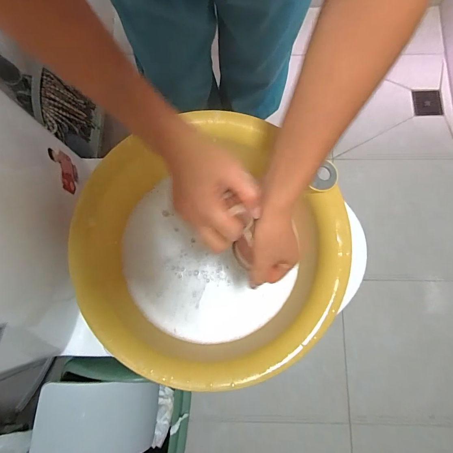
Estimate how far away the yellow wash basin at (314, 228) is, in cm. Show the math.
Opposite edges: (68, 251), (350, 251)
Real size ≈ 41.6 cm
Size in pixels = 350 − 68 = 282 px
Focal length ≈ 310 px
Depth = focal length × real size / size in pixels = 310 × 41.6 / 282 = 45.7 cm
